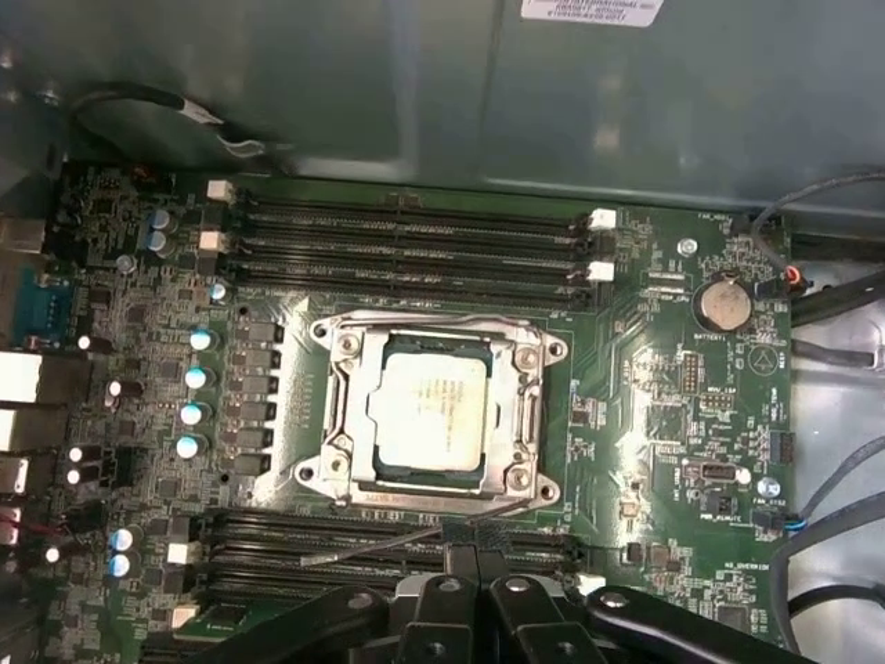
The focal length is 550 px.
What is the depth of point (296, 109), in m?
0.18
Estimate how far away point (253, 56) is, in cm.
15.5
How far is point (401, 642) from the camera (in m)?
0.09
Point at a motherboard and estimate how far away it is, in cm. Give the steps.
Pixel: (336, 367)
Edges: (71, 414), (789, 401)
Apparent span = sqrt((789 - 71)^2 + (414 - 401)^2) = 718 px
True span ≈ 29.1 cm
Depth = focal length * true span / apparent span = 550 * 29.1 / 718 = 22.3 cm
